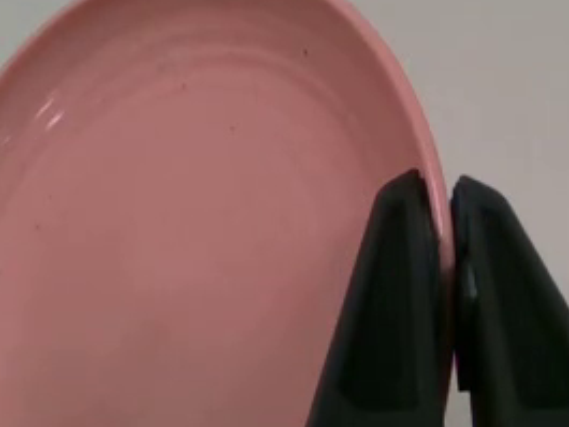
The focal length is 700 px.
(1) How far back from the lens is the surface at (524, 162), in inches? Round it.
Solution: roughly 16 inches
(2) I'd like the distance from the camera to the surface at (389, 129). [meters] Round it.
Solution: roughly 0.13 meters
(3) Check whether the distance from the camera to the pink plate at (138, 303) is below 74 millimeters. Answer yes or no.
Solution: no
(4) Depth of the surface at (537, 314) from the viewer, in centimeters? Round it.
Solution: roughly 9 centimeters
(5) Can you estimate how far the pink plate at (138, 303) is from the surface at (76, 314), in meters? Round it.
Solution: roughly 0.02 meters
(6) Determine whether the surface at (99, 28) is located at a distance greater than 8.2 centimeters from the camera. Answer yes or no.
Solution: yes
